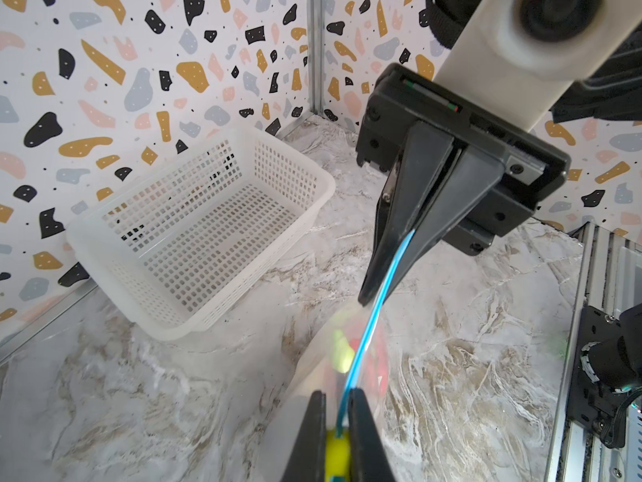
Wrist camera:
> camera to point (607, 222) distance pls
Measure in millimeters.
552 mm from the camera.
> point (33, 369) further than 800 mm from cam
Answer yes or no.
no
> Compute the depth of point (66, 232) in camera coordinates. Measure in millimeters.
I'd say 453 mm.
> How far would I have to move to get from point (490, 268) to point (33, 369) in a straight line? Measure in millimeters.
Estimated: 759 mm.
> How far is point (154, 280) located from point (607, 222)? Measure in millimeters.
Looks like 912 mm.
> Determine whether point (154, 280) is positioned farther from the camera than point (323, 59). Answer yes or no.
no
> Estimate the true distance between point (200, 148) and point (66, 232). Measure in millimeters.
That's roughly 243 mm.
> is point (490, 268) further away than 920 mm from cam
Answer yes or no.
no
